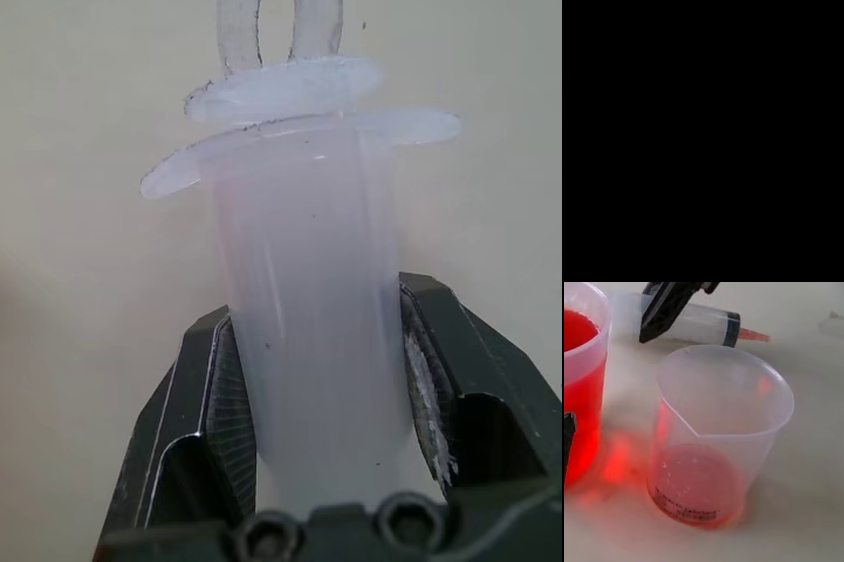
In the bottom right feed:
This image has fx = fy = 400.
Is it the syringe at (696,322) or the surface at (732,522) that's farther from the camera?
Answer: The syringe at (696,322).
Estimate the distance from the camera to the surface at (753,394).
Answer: 24.3 centimetres.
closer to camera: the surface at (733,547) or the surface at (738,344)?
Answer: The surface at (733,547).
